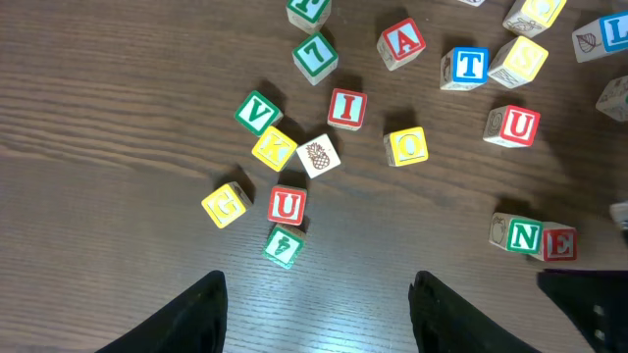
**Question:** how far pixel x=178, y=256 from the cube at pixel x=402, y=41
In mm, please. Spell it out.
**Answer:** two hundred ninety-one millimetres

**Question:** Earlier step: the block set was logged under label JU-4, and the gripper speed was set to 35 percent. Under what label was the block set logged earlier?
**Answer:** The block set was logged under label JU-4.

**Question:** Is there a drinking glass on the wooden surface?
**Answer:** No, there is no drinking glass on the wooden surface.

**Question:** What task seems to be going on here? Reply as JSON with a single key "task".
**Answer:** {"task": "picking up or arranging toy blocks on a wooden surface"}

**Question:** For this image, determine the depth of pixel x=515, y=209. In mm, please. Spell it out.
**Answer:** three hundred nine millimetres

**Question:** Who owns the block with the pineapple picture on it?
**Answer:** Can't tell from the photo.

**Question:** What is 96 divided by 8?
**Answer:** 96 divided by 8 is 12.

